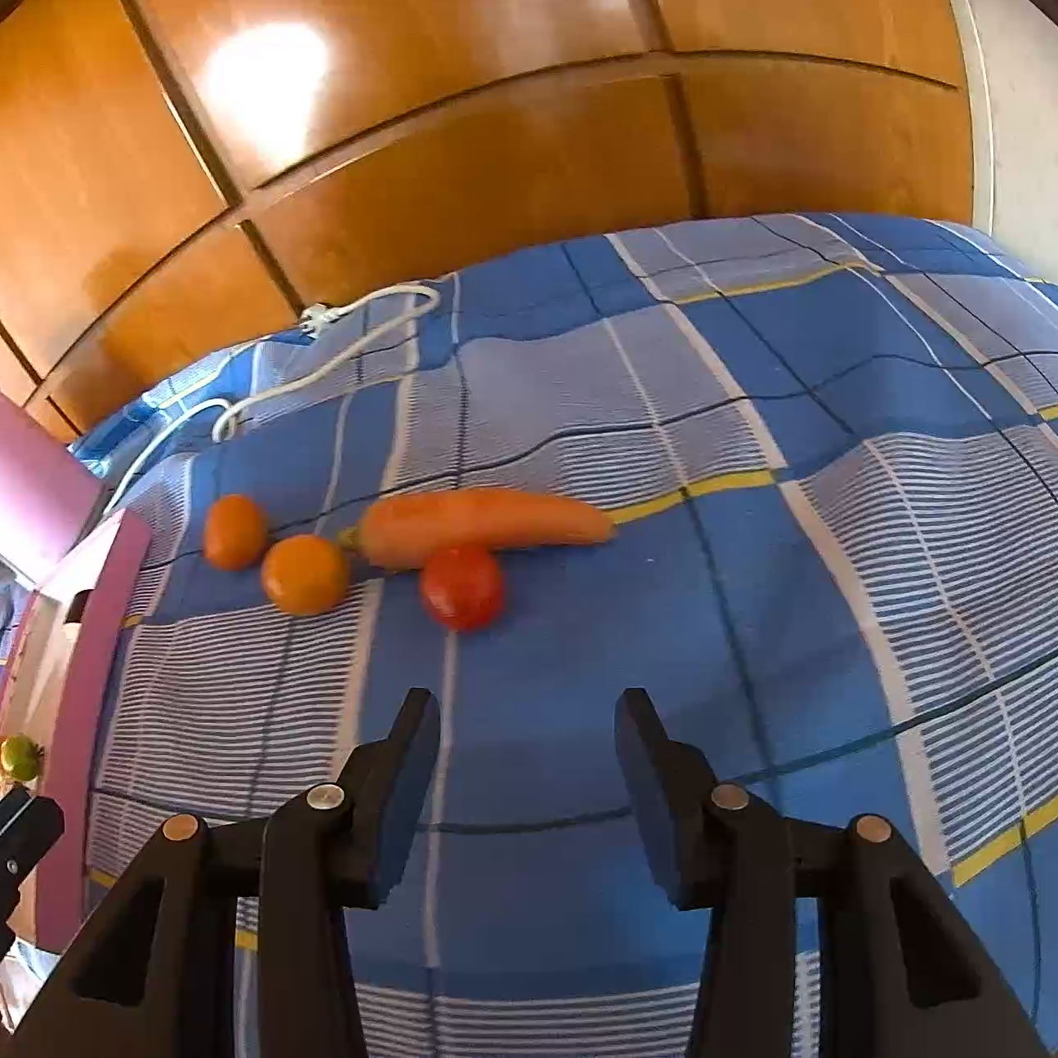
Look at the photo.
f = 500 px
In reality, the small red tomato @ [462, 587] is 2.9cm wide.
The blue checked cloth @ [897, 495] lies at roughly 14.6cm from the camera.
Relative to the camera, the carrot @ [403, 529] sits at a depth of 18.4cm.
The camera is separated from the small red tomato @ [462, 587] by 16.4cm.
